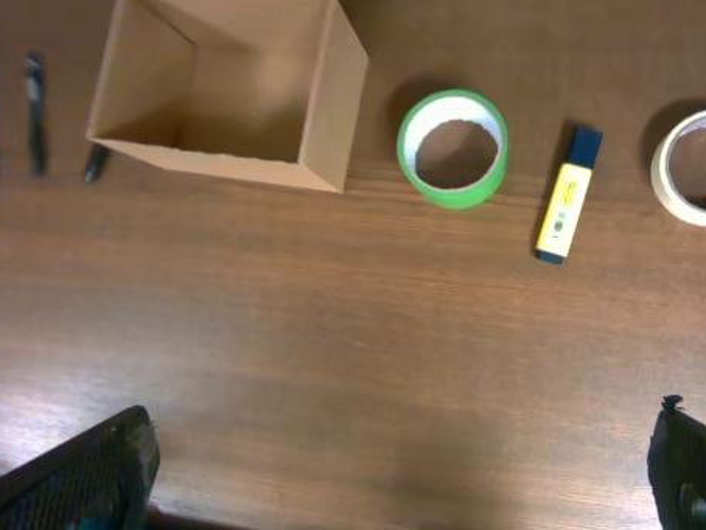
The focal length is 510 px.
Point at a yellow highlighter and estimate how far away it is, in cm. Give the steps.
Pixel: (555, 240)
Edges: (549, 261), (588, 130)
Span in the image = sqrt((588 - 549)^2 + (261 - 130)^2) = 137 px
Physical span ≈ 11.5 cm
Depth = focal length * physical span / span in the image = 510 * 11.5 / 137 = 42.8 cm
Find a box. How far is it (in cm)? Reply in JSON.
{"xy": [234, 69], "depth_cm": 50.9}
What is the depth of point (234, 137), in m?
0.502
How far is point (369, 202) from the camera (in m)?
0.469
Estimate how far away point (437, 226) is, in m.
0.455
